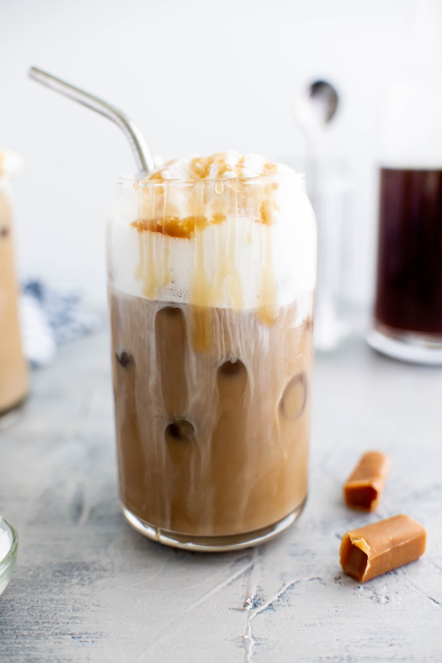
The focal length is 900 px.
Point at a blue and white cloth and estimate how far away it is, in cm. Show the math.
Location: (52, 319)
Endpoints: (30, 363), (68, 288)
Size in pixels = sqrt((68 - 30)^2 + (363 - 288)^2) = 84 px
Real size ≈ 5.5 cm
Distance = focal length * real size / size in pixels = 900 * 5.5 / 84 = 58.9 cm
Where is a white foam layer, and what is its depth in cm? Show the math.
Location: (231, 239)
Endpoints: (109, 257), (314, 249)
Size in pixels = sqrt((314 - 109)^2 + (257 - 249)^2) = 205 px
Real size ≈ 6.8 cm
Distance = focal length * real size / size in pixels = 900 * 6.8 / 205 = 29.9 cm
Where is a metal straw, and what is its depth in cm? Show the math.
Location: (103, 111)
Endpoints: (31, 67), (153, 166)
Size in pixels = sqrt((153 - 31)^2 + (166 - 67)^2) = 157 px
Real size ≈ 5.8 cm
Distance = focal length * real size / size in pixels = 900 * 5.8 / 157 = 33.2 cm
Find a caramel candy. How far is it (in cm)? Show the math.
Location: (381, 547)
Endpoints: (340, 563), (425, 529)
Size in pixels = sqrt((425 - 340)^2 + (563 - 529)^2) = 92 px
Real size ≈ 3.2 cm
Distance = focal length * real size / size in pixels = 900 * 3.2 / 92 = 31.3 cm
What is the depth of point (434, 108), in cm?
52.9
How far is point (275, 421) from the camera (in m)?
0.316
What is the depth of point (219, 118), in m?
0.621
